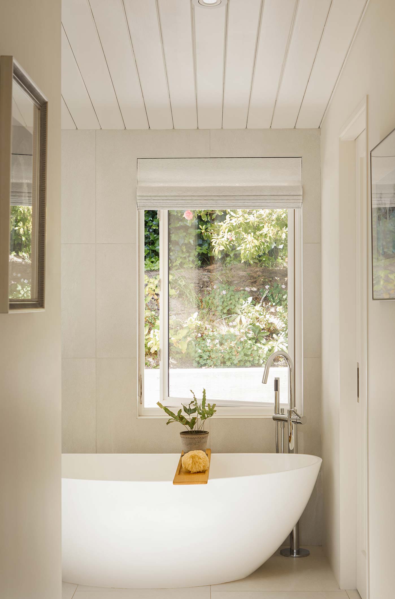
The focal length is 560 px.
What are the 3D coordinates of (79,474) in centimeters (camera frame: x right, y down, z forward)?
(-70, 103, 332)

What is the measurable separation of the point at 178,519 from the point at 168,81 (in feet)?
7.15

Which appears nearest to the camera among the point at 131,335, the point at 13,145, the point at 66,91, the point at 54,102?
the point at 13,145

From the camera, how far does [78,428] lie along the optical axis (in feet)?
11.3

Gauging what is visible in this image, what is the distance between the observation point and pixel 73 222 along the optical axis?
3477 millimetres

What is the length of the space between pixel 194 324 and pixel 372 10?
6.78ft

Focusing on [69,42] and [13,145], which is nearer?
[13,145]

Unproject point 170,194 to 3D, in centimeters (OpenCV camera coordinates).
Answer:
(-17, -65, 346)

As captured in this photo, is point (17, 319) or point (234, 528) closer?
point (17, 319)

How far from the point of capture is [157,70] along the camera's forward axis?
2.73 metres

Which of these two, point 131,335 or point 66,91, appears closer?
point 66,91

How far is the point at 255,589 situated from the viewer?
9.25ft

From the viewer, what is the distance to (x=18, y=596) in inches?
52.1

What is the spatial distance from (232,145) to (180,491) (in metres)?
2.04

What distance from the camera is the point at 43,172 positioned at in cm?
146

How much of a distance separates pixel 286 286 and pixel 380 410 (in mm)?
1654

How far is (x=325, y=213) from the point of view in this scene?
3.25 m

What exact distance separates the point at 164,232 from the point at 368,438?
1935 mm

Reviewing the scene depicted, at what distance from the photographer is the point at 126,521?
8.93 feet

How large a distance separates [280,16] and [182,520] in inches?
90.6

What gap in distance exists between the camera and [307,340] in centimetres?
341

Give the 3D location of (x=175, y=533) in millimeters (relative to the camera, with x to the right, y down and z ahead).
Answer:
(-109, 1140, 2722)

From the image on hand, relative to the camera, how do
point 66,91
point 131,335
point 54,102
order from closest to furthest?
point 54,102, point 66,91, point 131,335
